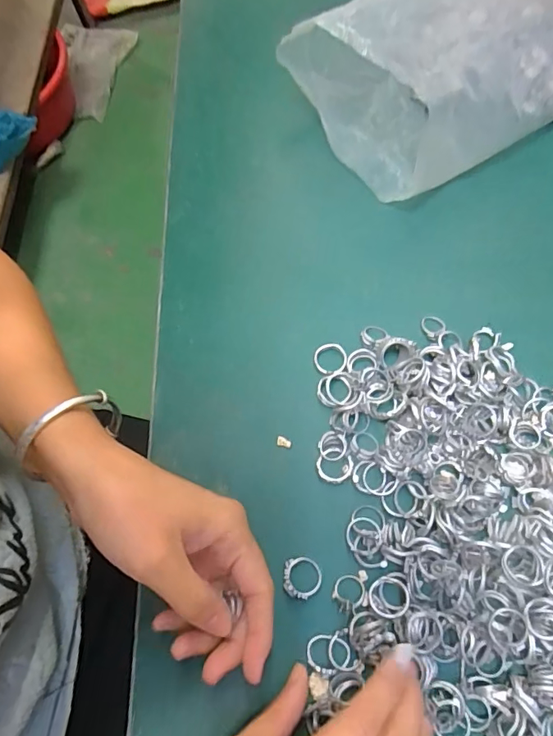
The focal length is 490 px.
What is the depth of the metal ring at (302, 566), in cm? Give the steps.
Opposite edges: (302, 556), (302, 601)
Physical size ≈ 2.5 cm
Size in the image = 601 - 556 = 45 px
Distance from the camera = focal length * physical size / size in the image = 490 * 2.5 / 45 = 27.2 cm
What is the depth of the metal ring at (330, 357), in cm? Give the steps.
Opposite edges: (313, 358), (347, 358)
Physical size ≈ 2.3 cm
Size in the image = 347 - 313 = 34 px
Distance from the camera = focal length * physical size / size in the image = 490 * 2.3 / 34 = 33.1 cm
